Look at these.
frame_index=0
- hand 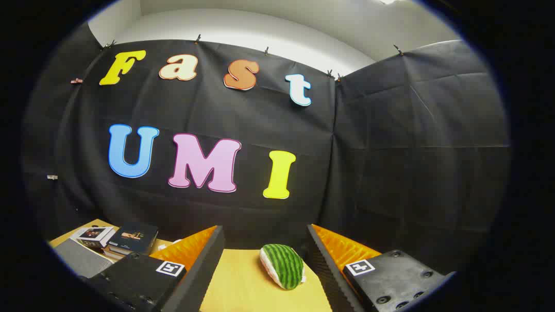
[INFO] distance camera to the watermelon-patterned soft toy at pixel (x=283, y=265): 45 cm.
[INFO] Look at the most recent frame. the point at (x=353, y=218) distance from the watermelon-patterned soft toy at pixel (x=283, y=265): 62 cm.
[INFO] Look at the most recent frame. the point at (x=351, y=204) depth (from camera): 94 cm.
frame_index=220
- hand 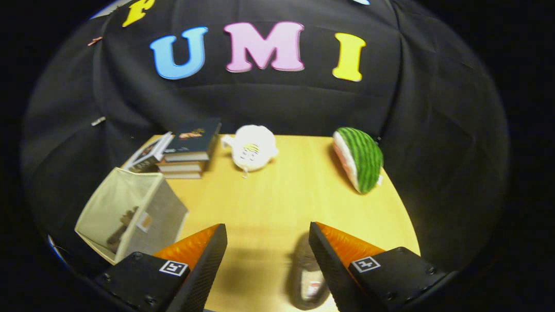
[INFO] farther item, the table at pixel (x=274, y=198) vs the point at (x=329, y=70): The point at (x=329, y=70).
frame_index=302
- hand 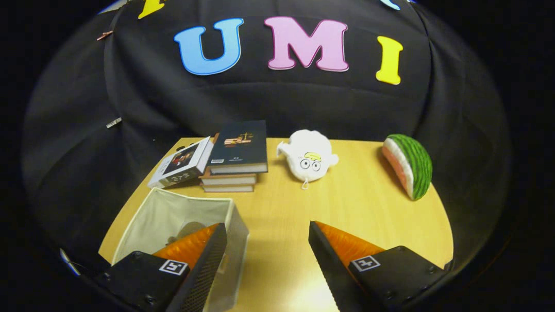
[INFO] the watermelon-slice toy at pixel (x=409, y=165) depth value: 42 cm.
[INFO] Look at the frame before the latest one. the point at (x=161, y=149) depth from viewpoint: 51 cm.
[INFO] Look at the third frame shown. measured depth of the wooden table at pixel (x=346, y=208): 42 cm.
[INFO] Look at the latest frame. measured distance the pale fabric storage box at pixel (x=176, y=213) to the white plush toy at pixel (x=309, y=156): 40 cm.
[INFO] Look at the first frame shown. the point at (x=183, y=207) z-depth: 75 cm.
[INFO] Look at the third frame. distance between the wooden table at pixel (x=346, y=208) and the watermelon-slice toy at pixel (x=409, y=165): 27 cm.
